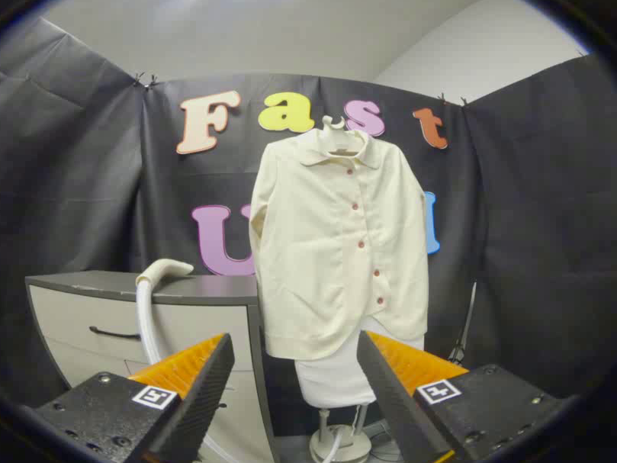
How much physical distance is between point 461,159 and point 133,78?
5.779 ft

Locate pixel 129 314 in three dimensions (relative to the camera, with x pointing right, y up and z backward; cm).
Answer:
(-29.8, -16.0, -31.7)

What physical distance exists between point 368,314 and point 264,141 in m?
0.80

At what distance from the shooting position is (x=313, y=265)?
545 mm

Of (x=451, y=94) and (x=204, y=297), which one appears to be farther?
(x=451, y=94)

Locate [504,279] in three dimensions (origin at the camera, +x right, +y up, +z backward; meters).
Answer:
(0.988, -0.274, -0.948)

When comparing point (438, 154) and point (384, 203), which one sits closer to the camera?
point (384, 203)

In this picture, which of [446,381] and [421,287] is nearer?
[446,381]

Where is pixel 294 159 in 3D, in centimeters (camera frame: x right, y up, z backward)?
(-3.5, 20.2, -58.9)

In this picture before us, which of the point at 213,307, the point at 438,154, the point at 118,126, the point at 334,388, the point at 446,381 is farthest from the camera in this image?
the point at 438,154

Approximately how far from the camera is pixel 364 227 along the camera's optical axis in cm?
58.3

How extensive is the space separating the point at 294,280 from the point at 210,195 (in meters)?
0.55

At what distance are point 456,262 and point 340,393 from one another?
0.89 metres

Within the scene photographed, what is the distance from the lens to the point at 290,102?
970mm

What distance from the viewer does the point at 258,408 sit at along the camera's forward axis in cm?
37.6

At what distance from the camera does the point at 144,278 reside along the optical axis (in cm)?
34.1

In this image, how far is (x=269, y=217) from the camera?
22.15 inches

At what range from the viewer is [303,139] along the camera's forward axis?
62.3cm

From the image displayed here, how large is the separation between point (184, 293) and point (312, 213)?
0.34m

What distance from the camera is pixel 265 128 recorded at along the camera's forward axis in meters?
0.93

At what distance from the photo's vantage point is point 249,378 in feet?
1.21

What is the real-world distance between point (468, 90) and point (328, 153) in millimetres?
1285

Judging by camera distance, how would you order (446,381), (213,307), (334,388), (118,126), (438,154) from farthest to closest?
1. (438,154)
2. (118,126)
3. (334,388)
4. (213,307)
5. (446,381)
